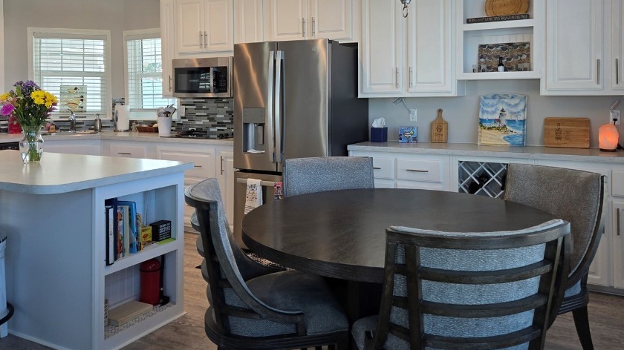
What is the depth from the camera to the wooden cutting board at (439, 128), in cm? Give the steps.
Edge pixels: (439, 108), (439, 143)
True size parallel to the image plane: about 29.7 cm
Apparent size = 143 - 108 = 35 px
Focal length: about 500 px
Distance from the camera = focal length * true size / apparent size = 500 * 29.7 / 35 = 424.3 cm
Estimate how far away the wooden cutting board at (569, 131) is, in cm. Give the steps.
Edge pixels: (543, 132), (590, 133)
True size parallel to the image plane: about 35.6 cm
Apparent size = sqrt((590 - 543)^2 + (133 - 132)^2) = 47 px
Distance from the camera = focal length * true size / apparent size = 500 * 35.6 / 47 = 378.7 cm
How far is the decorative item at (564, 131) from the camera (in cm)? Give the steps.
Edge pixels: (543, 132), (590, 132)
True size parallel to the image plane: about 35.7 cm
Apparent size = 590 - 543 = 47 px
Distance from the camera = focal length * true size / apparent size = 500 * 35.7 / 47 = 379.8 cm
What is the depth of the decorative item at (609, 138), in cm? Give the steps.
Edge pixels: (608, 122), (608, 151)
True size parallel to the image plane: about 20.4 cm
Apparent size = 151 - 122 = 29 px
Distance from the camera = focal length * true size / apparent size = 500 * 20.4 / 29 = 351.7 cm
